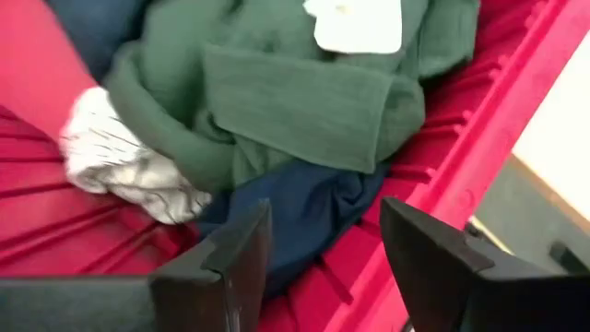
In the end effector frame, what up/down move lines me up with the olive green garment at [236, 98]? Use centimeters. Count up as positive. +3
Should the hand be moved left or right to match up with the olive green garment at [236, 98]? left
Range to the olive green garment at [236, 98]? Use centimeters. 17
